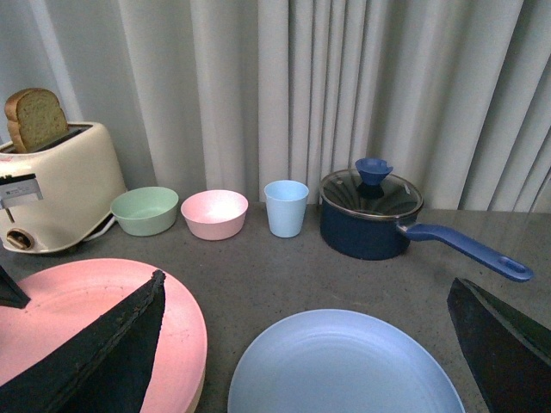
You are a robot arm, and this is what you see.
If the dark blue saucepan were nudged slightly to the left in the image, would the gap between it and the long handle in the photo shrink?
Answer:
No
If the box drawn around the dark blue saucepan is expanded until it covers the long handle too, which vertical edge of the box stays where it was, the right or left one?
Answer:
Left
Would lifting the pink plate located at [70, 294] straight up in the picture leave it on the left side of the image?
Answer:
Yes
